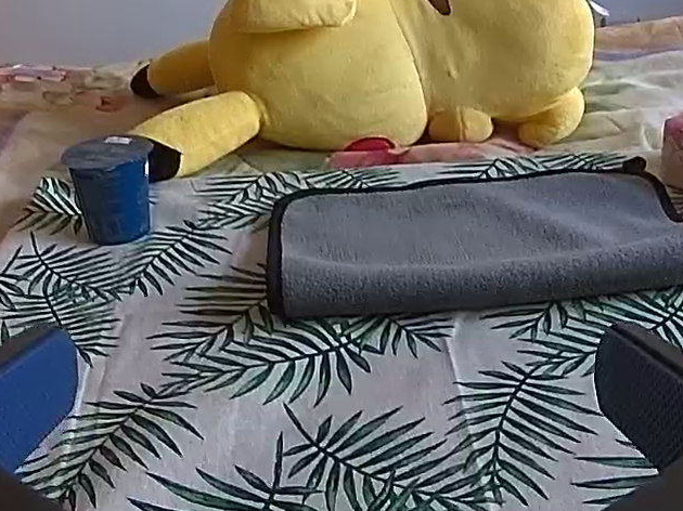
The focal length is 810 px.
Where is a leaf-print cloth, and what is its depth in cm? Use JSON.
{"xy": [335, 433], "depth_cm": 36.5}
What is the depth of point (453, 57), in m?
0.75
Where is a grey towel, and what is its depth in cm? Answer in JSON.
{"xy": [487, 240], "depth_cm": 52.1}
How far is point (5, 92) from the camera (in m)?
0.90
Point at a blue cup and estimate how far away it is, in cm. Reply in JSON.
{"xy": [110, 190], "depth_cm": 54.6}
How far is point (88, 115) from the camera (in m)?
0.87
